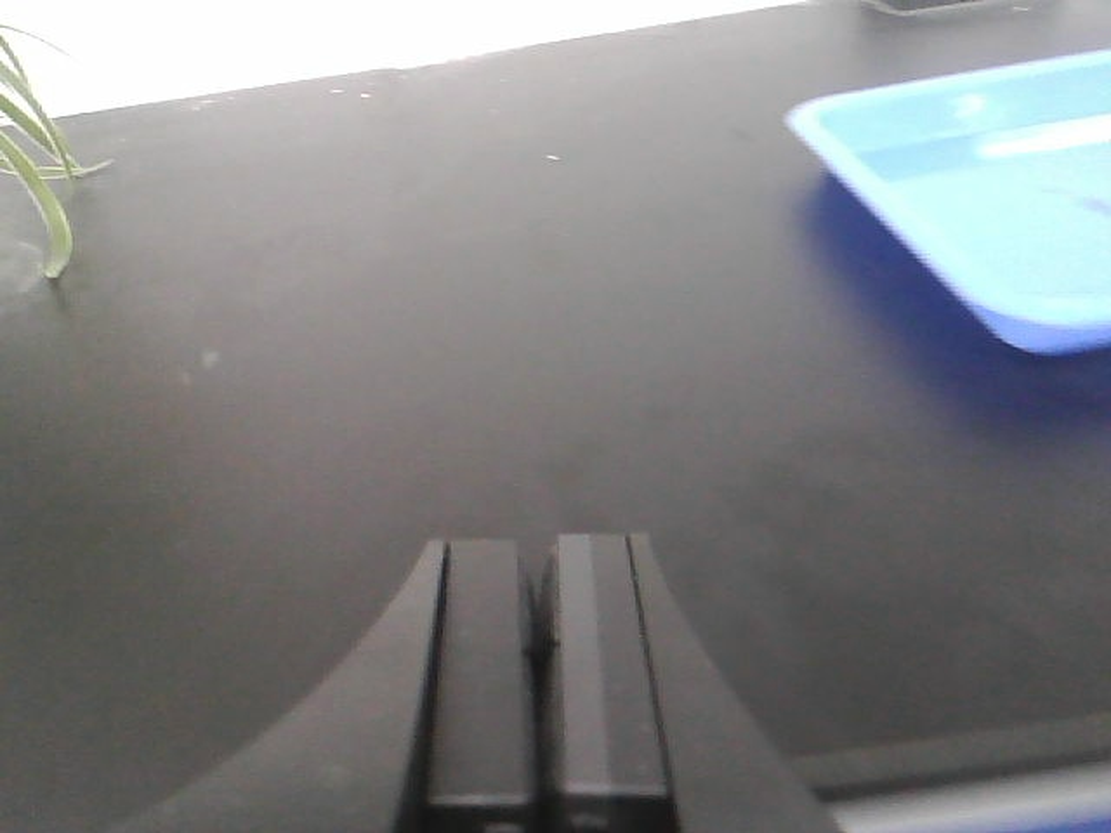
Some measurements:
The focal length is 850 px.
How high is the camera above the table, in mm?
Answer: 219
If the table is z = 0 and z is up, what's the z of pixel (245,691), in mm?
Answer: 0
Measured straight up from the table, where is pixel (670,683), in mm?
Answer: 145
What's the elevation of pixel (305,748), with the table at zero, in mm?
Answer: 155
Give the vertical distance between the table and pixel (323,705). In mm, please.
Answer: 151
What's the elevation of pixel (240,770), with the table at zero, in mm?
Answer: 157
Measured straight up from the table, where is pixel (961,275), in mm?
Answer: 27
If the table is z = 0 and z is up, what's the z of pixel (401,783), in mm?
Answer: 156
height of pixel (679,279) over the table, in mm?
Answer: 0
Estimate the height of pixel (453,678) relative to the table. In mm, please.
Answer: 144
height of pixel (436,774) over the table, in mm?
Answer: 148
